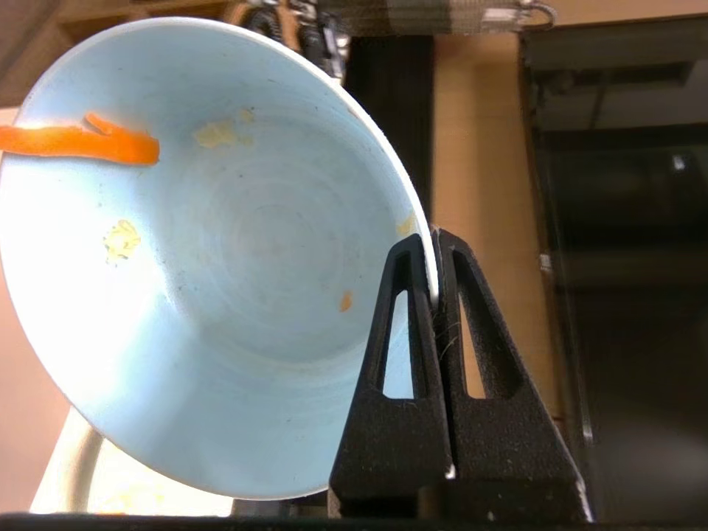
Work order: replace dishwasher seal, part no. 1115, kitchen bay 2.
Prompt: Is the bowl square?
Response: No, it's round.

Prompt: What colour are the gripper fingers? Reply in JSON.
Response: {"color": "black"}

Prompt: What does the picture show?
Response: A black gripper holds the rim of a food-stained bowl, with an orange strip at its edge and a blurry room behind.

Prompt: Where along the depth axis is the spot at (x=105, y=56), counting from the camera? Use cm.
Response: roughly 12.4 centimeters

Prompt: Distance of the spot at (x=237, y=141) from the lens? Use cm.
Response: roughly 15.6 centimeters

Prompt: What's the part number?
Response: 1115

Prompt: Which is nearest the camera out of the spot at (x=428, y=140) and the dish at (x=211, y=296)?
Response: the dish at (x=211, y=296)

